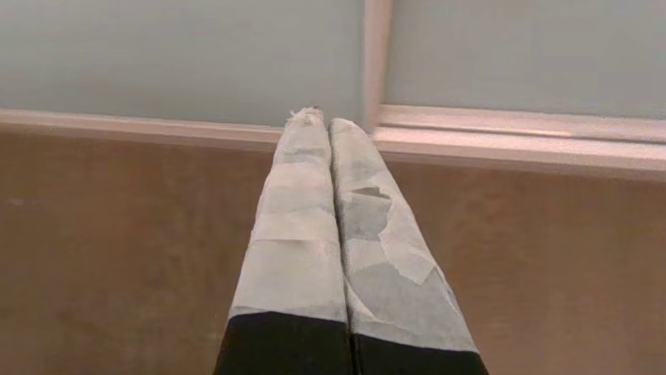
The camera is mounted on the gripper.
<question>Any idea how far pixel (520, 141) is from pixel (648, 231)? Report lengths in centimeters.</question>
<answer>20.7cm</answer>
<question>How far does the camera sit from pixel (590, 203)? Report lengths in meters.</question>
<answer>0.762m</answer>
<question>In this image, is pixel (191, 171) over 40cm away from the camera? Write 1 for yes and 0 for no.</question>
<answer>1</answer>
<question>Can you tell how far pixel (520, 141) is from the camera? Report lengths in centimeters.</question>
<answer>72.2cm</answer>
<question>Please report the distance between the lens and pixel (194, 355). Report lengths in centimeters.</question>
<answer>71.7cm</answer>
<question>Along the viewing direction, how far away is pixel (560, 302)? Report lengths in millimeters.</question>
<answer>740mm</answer>
